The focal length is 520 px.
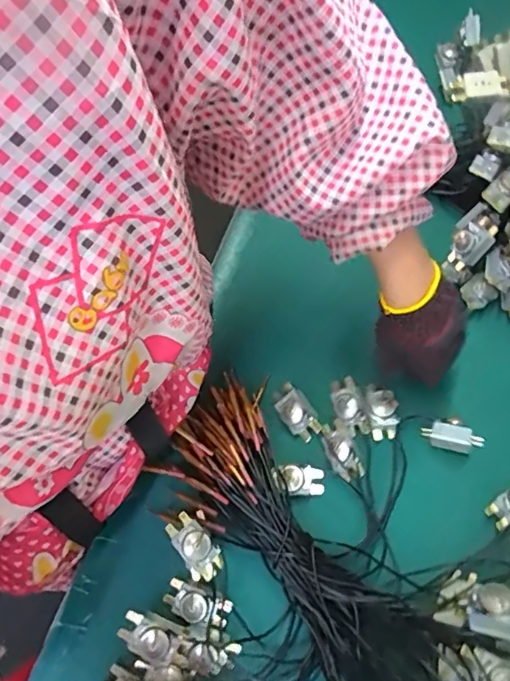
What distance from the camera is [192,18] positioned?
224 millimetres

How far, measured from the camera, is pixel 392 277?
1.344ft

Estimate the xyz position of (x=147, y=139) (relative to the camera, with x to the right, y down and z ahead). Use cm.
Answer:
(-4.2, -7.9, 20.6)

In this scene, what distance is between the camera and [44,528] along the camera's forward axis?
0.40 meters

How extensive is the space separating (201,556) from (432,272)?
0.31 meters

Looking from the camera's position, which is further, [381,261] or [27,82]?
[381,261]

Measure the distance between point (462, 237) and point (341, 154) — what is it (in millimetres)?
249

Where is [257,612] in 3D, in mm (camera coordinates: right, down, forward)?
(4, 251, 484)

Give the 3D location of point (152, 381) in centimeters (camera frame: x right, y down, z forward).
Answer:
(-6.2, 2.5, 32.7)

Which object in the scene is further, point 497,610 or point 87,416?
point 497,610

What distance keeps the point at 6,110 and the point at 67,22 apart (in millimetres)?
34

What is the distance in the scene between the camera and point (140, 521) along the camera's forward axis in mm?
510

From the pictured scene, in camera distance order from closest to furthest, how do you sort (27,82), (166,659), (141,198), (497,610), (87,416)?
(27,82), (141,198), (87,416), (497,610), (166,659)

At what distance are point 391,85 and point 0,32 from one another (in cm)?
24.7

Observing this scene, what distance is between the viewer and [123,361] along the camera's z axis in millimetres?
272

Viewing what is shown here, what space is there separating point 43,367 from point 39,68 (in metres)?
0.12

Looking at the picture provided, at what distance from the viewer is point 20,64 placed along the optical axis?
0.17m

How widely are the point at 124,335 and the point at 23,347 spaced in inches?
2.08

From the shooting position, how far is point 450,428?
1.637 ft

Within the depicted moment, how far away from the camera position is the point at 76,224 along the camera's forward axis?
21.6 cm

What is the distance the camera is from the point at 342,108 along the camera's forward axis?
304 millimetres

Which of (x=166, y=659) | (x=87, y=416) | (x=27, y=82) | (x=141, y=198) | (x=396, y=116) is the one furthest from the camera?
(x=166, y=659)
